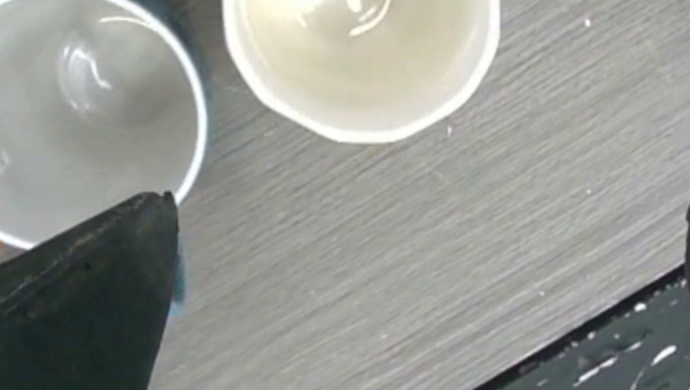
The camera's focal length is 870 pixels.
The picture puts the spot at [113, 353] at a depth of 12.7 centimetres.
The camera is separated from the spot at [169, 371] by 40.3 centimetres.
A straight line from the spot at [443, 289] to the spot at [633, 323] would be 9.7 centimetres long.
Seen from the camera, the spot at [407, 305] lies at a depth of 40.3 centimetres.
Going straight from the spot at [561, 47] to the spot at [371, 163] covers 9.9 centimetres.
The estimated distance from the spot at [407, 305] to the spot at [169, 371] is 10.9 centimetres.
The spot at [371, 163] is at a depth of 38.2 centimetres.
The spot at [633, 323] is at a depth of 41.4 centimetres.
